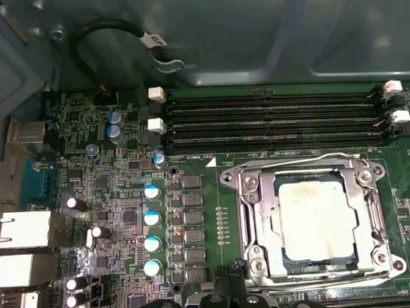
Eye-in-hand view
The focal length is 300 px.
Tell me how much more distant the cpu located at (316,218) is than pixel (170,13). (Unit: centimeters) 2.2 cm
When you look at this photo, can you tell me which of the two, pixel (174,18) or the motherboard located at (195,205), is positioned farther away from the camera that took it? The motherboard located at (195,205)
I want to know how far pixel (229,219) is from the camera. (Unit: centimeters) 17.3 cm
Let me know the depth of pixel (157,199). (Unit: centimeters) 17.4 cm
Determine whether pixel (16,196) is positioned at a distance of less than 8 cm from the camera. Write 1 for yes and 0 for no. 0
